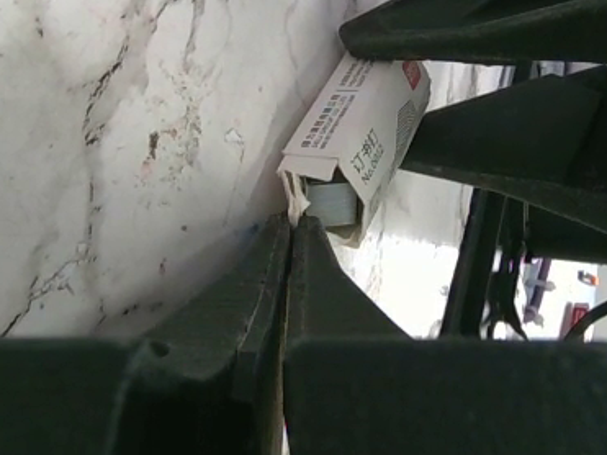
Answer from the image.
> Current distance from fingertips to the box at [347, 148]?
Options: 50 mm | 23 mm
23 mm
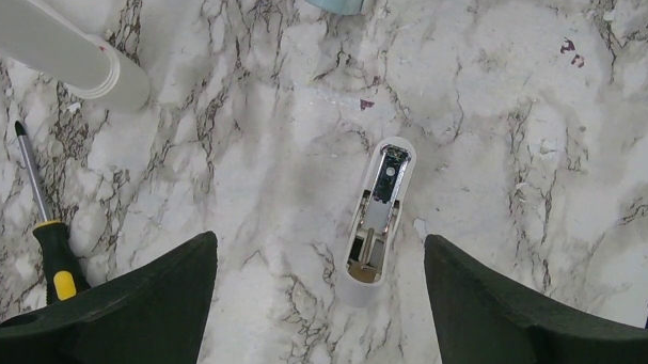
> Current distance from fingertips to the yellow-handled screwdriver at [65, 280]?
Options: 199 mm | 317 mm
199 mm
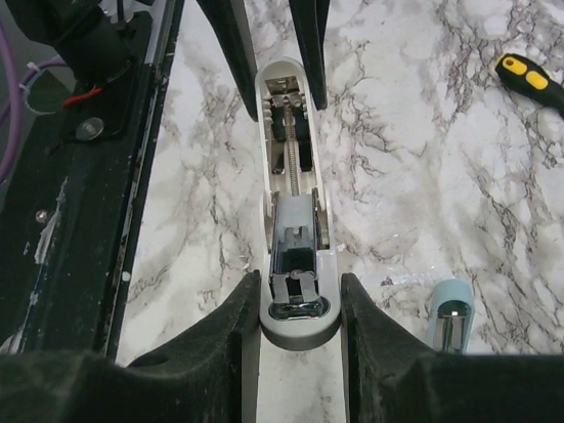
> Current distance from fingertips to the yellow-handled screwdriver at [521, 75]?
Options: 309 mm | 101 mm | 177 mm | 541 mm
309 mm
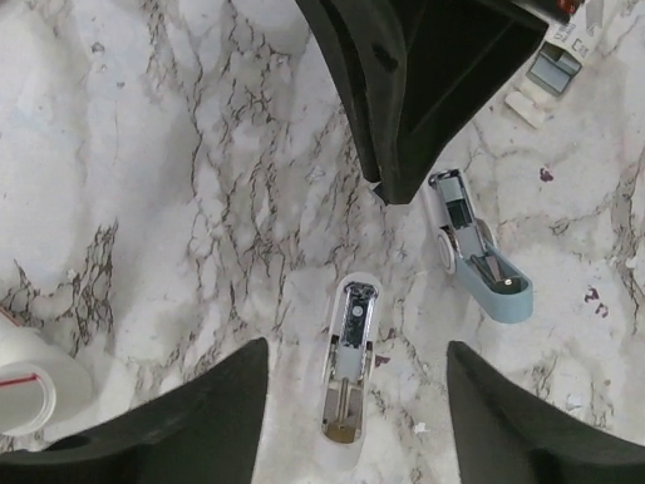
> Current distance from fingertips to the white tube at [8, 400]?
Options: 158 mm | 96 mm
158 mm
